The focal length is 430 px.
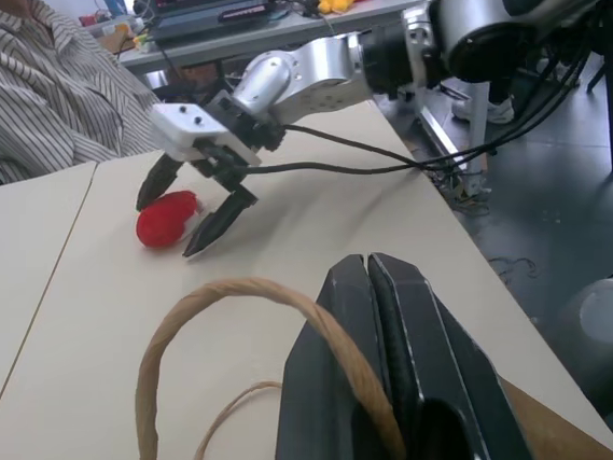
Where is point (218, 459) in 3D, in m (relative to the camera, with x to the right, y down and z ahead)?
(-0.054, 0.140, 0.258)

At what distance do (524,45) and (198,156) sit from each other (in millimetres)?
270

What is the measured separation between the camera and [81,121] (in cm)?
88.7

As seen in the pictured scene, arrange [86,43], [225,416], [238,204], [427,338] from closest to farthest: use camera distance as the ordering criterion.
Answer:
[427,338]
[225,416]
[238,204]
[86,43]

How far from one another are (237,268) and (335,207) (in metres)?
0.114

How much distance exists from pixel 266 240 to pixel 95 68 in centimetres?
79.7

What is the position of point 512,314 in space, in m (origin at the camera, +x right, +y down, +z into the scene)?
(0.148, 0.061, 0.301)

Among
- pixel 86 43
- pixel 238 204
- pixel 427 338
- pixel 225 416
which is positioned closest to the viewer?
pixel 427 338

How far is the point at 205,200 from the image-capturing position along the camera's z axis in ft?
1.594

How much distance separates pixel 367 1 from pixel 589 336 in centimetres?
113.5

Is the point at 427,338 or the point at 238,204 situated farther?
the point at 238,204

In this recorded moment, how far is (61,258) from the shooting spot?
1.525ft

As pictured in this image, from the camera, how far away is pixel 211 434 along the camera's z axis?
0.270 metres

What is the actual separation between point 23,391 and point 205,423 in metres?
0.163

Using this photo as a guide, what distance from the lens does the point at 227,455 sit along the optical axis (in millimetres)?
258

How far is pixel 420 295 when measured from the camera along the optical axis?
7.2 cm

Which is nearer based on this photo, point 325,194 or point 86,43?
point 325,194

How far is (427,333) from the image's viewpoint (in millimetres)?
64

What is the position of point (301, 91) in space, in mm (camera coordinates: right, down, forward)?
(-5, -121, 372)

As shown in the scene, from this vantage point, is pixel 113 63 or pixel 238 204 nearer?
pixel 238 204

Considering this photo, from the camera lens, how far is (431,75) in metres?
0.366

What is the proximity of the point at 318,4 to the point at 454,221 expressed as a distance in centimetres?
106.3

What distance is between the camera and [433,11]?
0.345 meters
